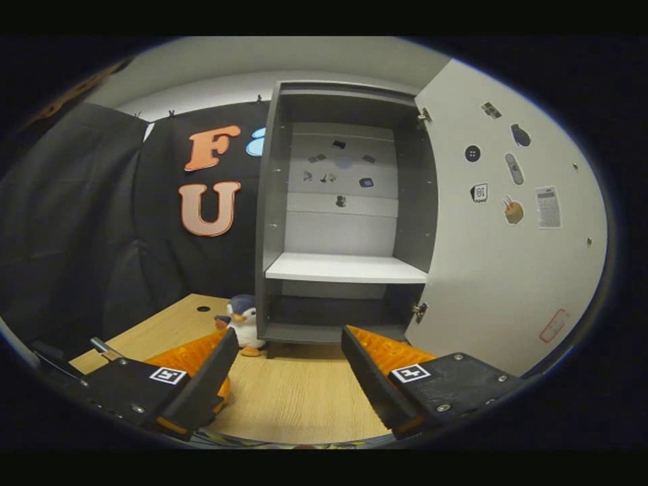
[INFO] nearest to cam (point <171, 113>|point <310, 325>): point <310, 325>
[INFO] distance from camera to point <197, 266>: 813 mm
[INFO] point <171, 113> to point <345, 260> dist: 1061 mm
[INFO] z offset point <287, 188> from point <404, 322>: 106 mm
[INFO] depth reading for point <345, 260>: 611 mm
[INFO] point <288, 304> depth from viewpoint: 679 mm
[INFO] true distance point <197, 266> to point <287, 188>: 559 mm
